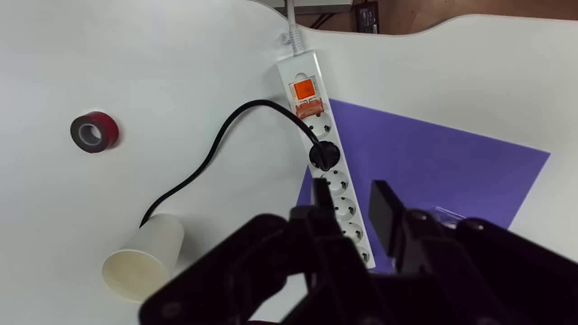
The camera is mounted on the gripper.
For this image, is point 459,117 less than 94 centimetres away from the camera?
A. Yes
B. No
A. Yes
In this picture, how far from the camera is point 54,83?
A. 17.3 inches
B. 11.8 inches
A. 17.3 inches
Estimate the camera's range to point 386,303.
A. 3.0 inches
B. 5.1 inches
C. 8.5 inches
A. 3.0 inches
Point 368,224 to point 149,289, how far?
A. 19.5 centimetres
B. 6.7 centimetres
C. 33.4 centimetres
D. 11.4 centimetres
C. 33.4 centimetres
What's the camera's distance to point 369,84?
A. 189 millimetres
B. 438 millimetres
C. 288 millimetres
B. 438 millimetres
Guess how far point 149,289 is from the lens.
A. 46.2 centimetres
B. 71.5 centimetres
A. 46.2 centimetres
